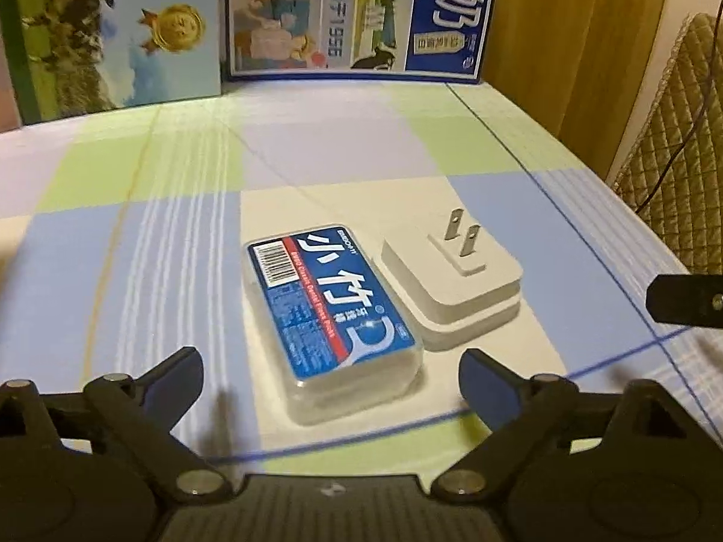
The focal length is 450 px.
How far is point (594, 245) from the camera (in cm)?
27.1
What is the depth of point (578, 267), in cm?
25.2
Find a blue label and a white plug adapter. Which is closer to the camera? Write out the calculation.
Blue label: at (335, 317), depth: about 17.3 cm
White plug adapter: at (455, 282), depth: about 19.7 cm
Comparison: 17.3 < 19.7
Answer: blue label
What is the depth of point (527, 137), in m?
0.384
